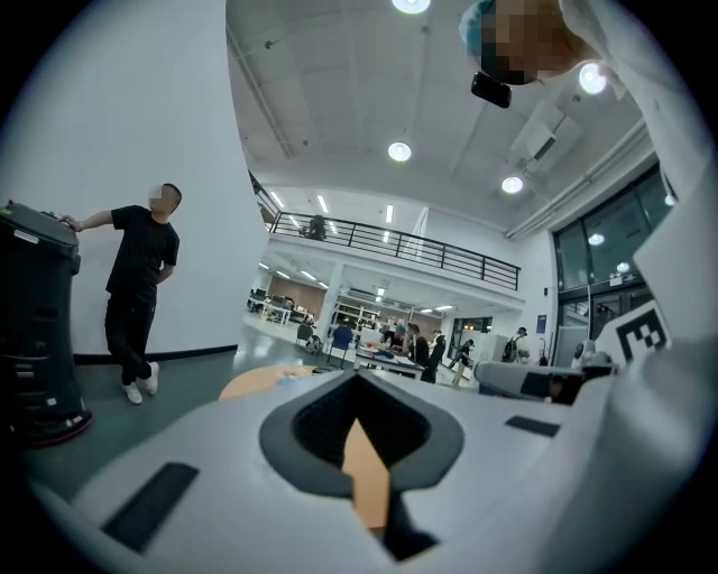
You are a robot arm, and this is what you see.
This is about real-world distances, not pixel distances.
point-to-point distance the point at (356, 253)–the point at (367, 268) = 1.5 ft
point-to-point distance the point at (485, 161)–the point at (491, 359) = 18.1 ft
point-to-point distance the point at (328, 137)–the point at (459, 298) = 20.2 ft
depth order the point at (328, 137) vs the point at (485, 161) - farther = the point at (328, 137)
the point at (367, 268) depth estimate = 13.8 ft
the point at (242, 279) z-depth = 7.6 ft
